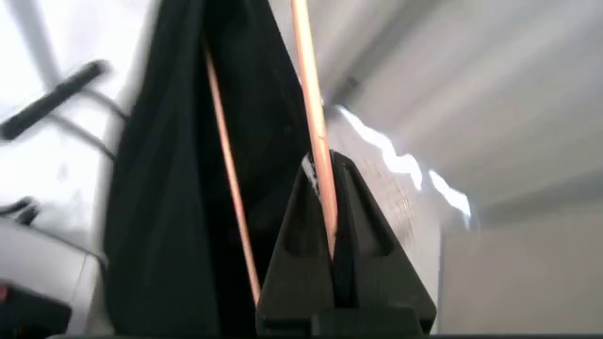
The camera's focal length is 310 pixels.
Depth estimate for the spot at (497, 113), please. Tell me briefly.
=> 118.8 cm.
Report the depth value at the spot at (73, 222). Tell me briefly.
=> About 88.8 cm.
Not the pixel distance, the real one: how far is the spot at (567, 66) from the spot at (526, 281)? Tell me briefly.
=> It comes to 78.3 cm.
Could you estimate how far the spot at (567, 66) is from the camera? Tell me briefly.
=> Close to 98.3 cm.
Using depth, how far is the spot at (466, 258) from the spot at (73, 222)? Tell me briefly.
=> About 155.1 cm.
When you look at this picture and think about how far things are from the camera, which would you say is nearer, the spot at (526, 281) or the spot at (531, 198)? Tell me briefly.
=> The spot at (526, 281), it seems.
